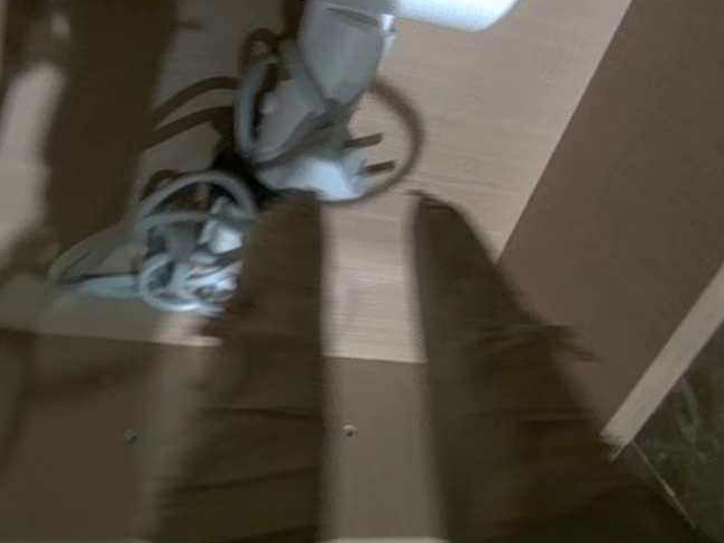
From the camera's point of view, is the point at x=25, y=383 or the point at x=365, y=70 farther away?
The point at x=25, y=383

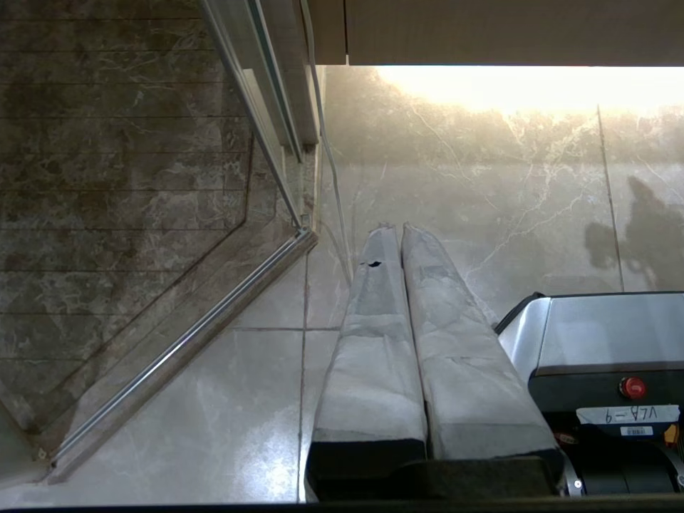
From the camera's point of view, is the white handwritten label at x=627, y=415 or the point at x=546, y=60 farther away?
The point at x=546, y=60

